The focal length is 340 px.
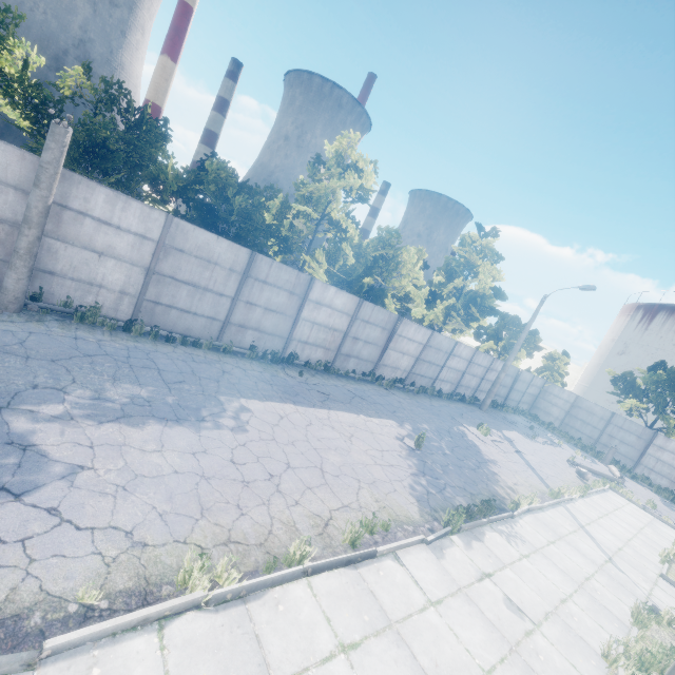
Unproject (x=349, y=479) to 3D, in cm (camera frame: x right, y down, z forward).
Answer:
(29, 333, 793)

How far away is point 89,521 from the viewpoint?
4.32 metres

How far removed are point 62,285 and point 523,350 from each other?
116 ft

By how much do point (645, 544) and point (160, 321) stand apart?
1938cm

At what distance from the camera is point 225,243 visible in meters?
11.6

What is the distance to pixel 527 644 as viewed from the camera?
5555mm

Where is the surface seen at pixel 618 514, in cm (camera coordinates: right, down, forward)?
(1228, 772, 1474)

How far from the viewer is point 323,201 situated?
1492 cm

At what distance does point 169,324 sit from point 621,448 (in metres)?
35.0

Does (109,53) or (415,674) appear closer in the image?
(415,674)

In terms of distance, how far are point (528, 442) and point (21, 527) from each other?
23.2 m

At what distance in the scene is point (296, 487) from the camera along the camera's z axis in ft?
22.3

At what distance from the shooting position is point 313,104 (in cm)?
7850

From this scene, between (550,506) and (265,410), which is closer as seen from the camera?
(265,410)

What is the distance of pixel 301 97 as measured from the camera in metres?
78.9

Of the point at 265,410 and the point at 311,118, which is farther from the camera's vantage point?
the point at 311,118

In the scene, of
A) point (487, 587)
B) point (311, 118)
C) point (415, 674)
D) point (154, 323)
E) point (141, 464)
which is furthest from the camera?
point (311, 118)

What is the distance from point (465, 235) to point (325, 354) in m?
14.8

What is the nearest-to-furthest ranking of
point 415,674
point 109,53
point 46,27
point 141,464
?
1. point 415,674
2. point 141,464
3. point 46,27
4. point 109,53

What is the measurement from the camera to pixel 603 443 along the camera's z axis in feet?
94.9

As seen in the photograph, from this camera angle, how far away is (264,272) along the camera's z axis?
13.0 meters

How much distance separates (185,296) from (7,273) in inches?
172

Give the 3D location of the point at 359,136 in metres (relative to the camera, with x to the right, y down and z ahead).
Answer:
(1.03, -9.57, 16.08)
